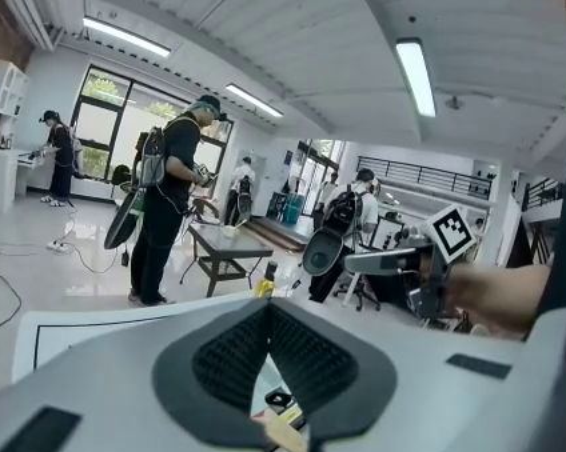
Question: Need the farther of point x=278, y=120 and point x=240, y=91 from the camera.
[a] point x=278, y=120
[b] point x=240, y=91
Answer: [a]

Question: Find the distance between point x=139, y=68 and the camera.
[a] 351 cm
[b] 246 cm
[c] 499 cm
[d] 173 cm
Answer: [b]

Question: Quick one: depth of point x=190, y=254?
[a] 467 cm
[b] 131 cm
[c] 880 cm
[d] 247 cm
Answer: [d]

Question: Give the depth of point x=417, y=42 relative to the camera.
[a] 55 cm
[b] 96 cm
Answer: [b]

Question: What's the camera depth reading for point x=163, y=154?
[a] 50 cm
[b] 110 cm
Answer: [b]

